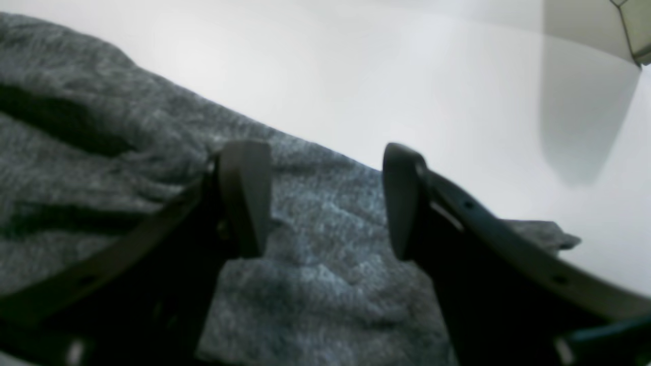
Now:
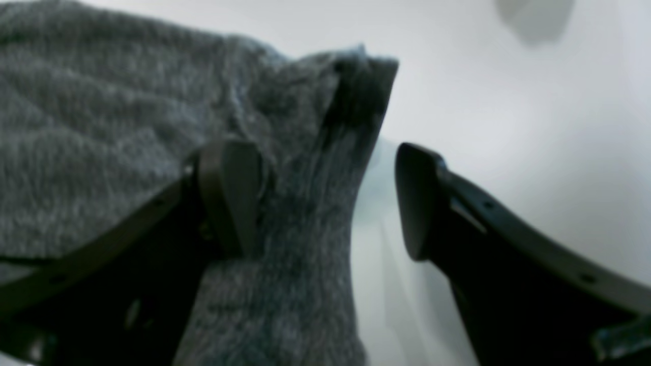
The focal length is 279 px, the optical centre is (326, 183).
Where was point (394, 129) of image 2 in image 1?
hidden
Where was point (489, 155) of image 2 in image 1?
hidden
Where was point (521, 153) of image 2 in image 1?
hidden
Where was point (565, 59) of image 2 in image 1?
[599, 203]
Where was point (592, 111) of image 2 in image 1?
[618, 252]
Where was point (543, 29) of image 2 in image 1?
[582, 174]
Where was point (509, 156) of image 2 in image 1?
hidden
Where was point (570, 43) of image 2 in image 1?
[604, 189]
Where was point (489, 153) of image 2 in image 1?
hidden
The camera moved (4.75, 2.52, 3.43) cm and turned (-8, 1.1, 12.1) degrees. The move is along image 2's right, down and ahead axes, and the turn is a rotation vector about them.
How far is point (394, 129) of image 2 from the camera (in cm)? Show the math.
Same point in image 1: hidden, so can't triangulate
Depth by eye ≈ 15.2 cm
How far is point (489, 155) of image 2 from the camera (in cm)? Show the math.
Same point in image 1: hidden, so can't triangulate
Depth by eye ≈ 16.6 cm
